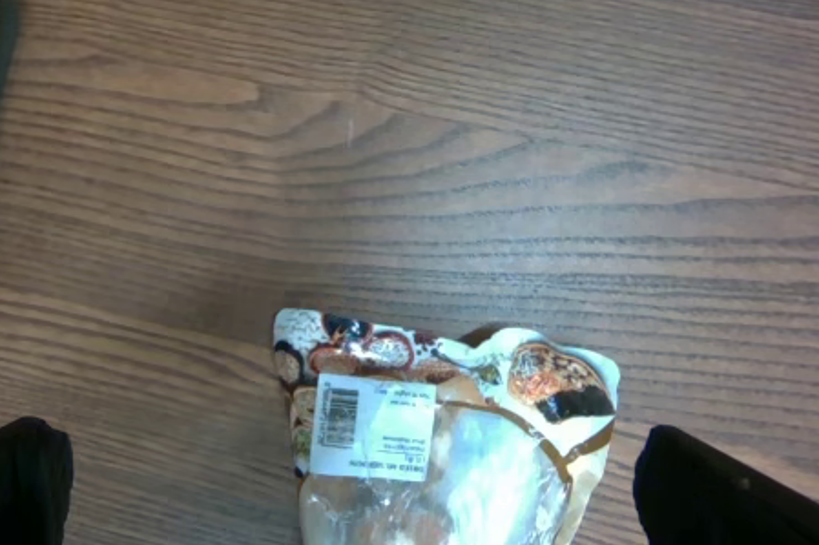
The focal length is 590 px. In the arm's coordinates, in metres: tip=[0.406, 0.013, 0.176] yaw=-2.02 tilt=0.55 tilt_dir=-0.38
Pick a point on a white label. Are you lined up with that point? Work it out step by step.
White label: pixel (373, 414)
Where the gripper would land: (359, 359)
Offset right in the picture ≈ 0.006 m
Offset up in the picture ≈ -0.022 m
Picture right, in the arm's axes = (cos(yaw), sin(yaw)) = (cos(-2.02), sin(-2.02)) = (-0.434, -0.901)
Picture up, in the arm's axes = (-sin(yaw), cos(yaw)) = (0.901, -0.434)
Move = offset right · picture right + offset up · picture up = 0.006 · (-0.434, -0.901) + (-0.022) · (0.901, -0.434) = (-0.022, 0.004) m
Target = tip + move = (0.406, 0.013) + (-0.022, 0.004) = (0.384, 0.017) m
Distance to move = √((-0.022)² + 0.004²) = 0.022 m
Lined up (within 0.02 m)? 0.022 ≥ 0.02, so no
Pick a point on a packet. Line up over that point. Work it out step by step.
Packet: pixel (449, 432)
Where the gripper would land: (359, 359)
Offset right in the picture ≈ 0.038 m
Offset up in the picture ≈ -0.030 m
Picture right, in the arm's axes = (cos(yaw), sin(yaw)) = (cos(-2.02), sin(-2.02)) = (-0.434, -0.901)
Picture up, in the arm's axes = (-sin(yaw), cos(yaw)) = (0.901, -0.434)
Move = offset right · picture right + offset up · picture up = 0.038 · (-0.434, -0.901) + (-0.030) · (0.901, -0.434) = (-0.044, -0.021) m
Target = tip + move = (0.406, 0.013) + (-0.044, -0.021) = (0.362, -0.008) m
Distance to move = √((-0.044)² + (-0.021)²) = 0.049 m
Lined up already (within 0.02 m)? 0.049 ≥ 0.02, so no
